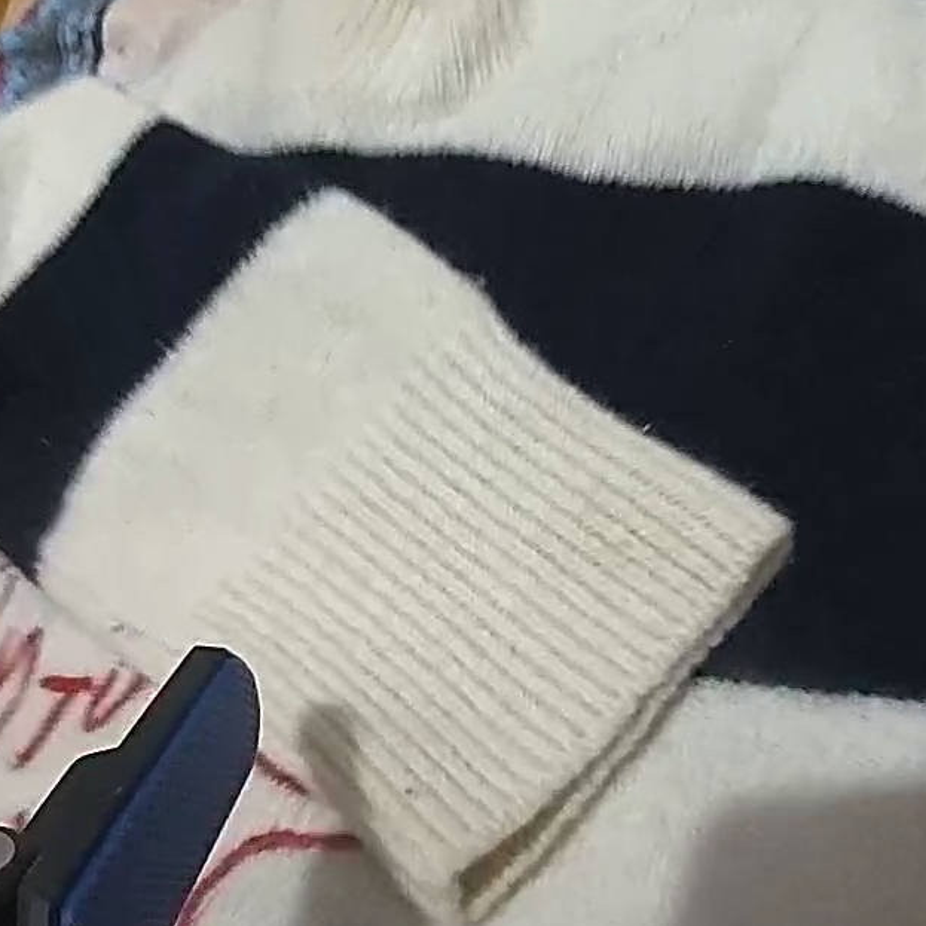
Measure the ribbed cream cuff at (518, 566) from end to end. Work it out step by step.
Physical span ≈ 7.8 cm
Endpoints: (324, 789), (636, 431)
Span in pixels = √((636 − 324)² + (789 − 431)²) = 475 px
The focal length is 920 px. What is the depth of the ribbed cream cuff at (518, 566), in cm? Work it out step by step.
Distance from the camera = focal length × physical span ÷ span in pixels = 920 × 7.8 ÷ 475 = 15.1 cm
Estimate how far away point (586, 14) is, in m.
0.194
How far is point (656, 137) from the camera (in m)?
0.180
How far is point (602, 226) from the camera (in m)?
0.174
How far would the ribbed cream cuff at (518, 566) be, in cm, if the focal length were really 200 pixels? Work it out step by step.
Distance from the camera = focal length × physical span ÷ span in pixels = 200 × 7.8 ÷ 475 = 3.3 cm
